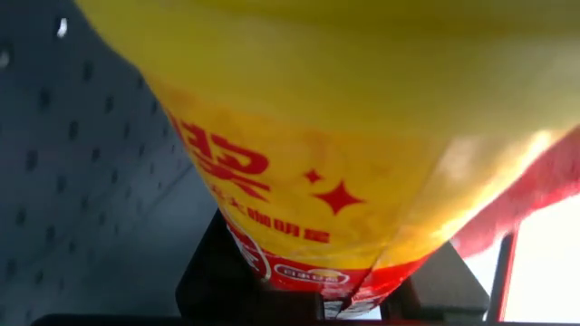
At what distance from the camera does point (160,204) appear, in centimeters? 26.9 centimeters
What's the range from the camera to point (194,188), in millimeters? 283 millimeters
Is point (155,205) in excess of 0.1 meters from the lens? Yes
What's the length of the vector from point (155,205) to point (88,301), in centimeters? 8.8 centimeters
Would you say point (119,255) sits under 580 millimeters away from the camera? Yes
